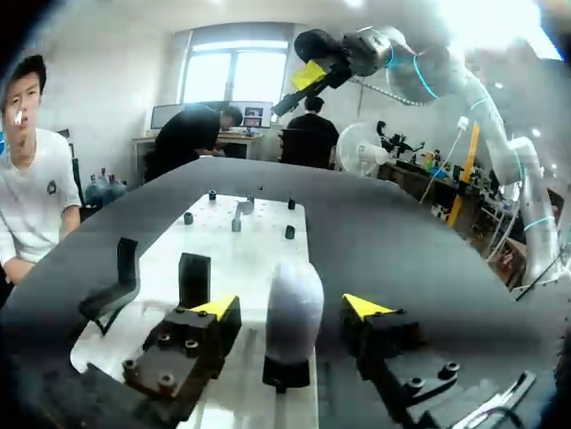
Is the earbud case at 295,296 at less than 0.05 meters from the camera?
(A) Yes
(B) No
B
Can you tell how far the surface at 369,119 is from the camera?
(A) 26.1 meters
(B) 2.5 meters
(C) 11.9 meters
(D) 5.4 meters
B
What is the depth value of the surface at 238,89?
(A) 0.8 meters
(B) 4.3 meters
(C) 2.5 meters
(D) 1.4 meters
C
